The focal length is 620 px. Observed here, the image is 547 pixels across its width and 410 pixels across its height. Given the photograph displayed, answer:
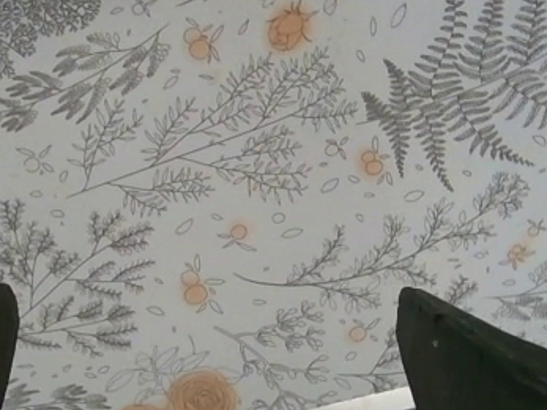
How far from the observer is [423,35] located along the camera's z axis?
32.4 centimetres

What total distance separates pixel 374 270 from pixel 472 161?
0.077 metres

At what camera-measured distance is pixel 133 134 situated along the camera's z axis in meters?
0.320

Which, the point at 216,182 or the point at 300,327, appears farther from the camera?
the point at 300,327

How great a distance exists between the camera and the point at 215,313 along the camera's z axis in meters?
0.345

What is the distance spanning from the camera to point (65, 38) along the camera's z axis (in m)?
0.307

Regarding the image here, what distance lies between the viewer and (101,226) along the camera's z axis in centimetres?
32.9

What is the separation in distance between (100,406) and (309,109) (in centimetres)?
20.7

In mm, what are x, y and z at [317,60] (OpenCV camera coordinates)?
(22, -73, 322)

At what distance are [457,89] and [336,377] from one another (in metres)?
0.171

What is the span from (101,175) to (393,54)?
0.164 m

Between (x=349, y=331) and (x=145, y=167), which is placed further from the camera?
(x=349, y=331)

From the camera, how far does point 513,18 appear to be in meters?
0.327

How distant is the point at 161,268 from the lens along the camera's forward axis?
0.337 m

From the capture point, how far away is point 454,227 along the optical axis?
1.139 feet

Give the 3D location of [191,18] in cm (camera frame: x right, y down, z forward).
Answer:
(-4.2, -9.4, 31.1)

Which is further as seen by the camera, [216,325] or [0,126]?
[216,325]

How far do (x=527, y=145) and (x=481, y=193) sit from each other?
33 millimetres

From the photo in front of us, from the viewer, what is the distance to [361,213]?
13.42 inches

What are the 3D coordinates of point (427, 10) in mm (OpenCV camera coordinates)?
(76, -97, 322)

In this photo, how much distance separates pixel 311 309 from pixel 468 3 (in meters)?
0.178
